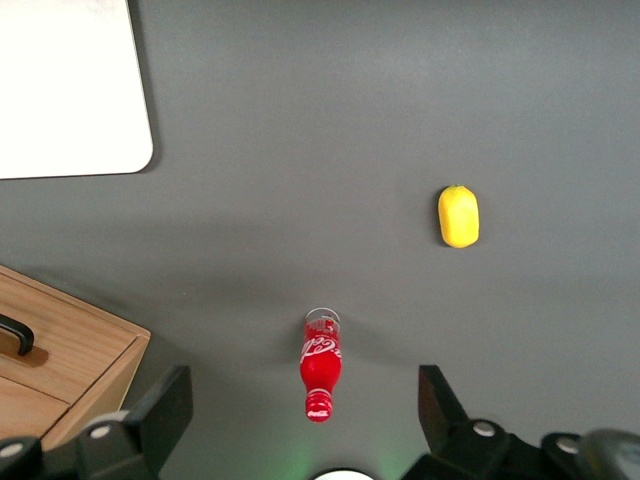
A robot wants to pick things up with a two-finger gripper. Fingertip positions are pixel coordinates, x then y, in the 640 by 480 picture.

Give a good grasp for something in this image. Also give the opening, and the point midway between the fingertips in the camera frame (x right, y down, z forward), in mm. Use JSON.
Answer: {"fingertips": [[297, 393], [340, 394]], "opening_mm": 48, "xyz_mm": [-6, 170, 425]}

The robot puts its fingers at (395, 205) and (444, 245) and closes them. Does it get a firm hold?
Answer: No

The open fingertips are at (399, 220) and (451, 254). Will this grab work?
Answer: No

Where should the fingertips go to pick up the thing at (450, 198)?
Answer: [[428, 197], [480, 234]]

